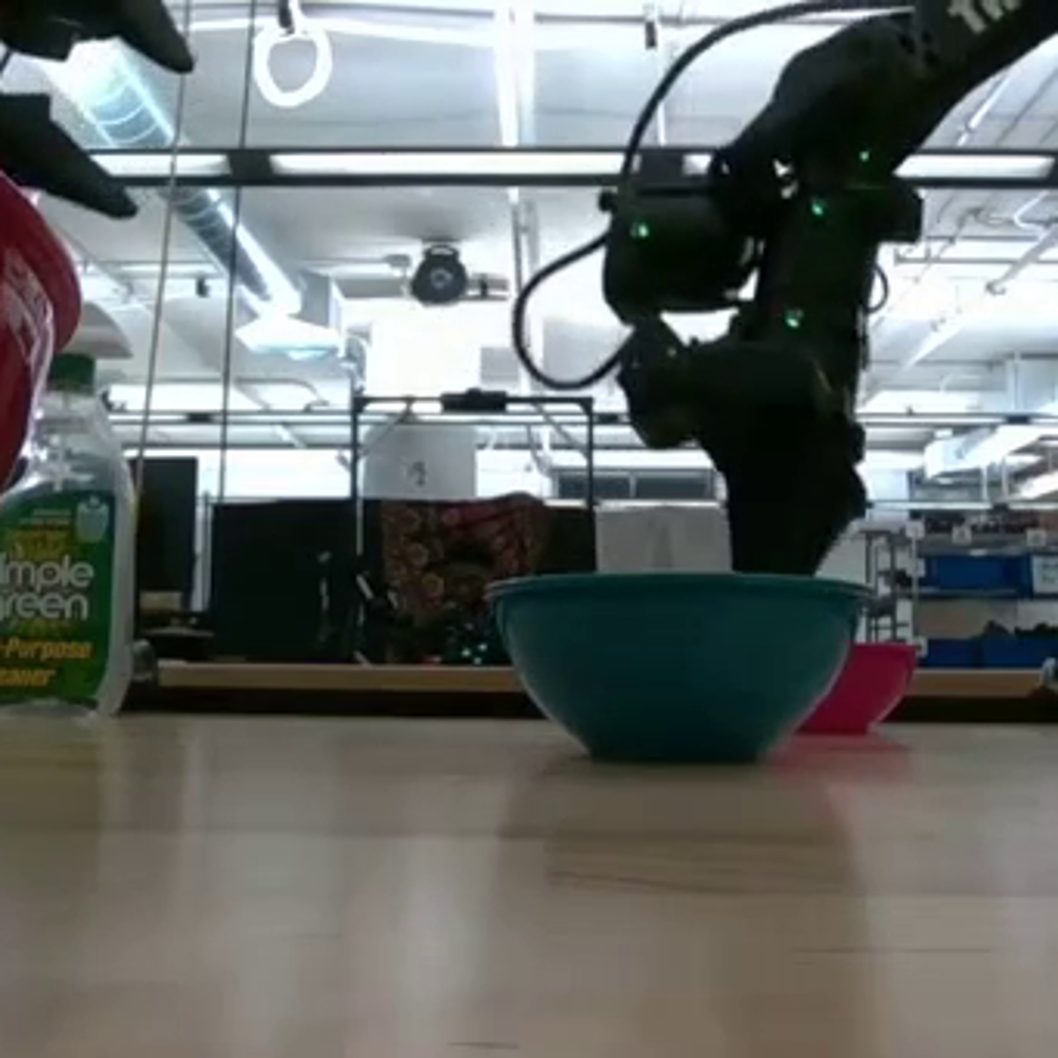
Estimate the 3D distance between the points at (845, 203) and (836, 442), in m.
0.11
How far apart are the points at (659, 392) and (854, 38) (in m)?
0.19
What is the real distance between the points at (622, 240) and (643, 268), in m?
0.02
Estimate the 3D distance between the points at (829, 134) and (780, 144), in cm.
2.4
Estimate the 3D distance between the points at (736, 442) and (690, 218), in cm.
13.5
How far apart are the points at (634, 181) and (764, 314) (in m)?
0.11
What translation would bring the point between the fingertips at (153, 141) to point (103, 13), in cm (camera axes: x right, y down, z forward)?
-0.5, -2.8, -2.8
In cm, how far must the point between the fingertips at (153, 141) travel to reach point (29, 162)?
4.4
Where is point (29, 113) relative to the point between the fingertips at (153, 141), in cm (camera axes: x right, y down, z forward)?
-5.6, -2.2, 2.7
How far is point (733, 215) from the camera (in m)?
0.51
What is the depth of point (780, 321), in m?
0.47
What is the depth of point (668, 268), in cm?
50.3
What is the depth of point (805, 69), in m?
0.47
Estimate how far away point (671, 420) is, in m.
0.50
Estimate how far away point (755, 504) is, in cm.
44.6
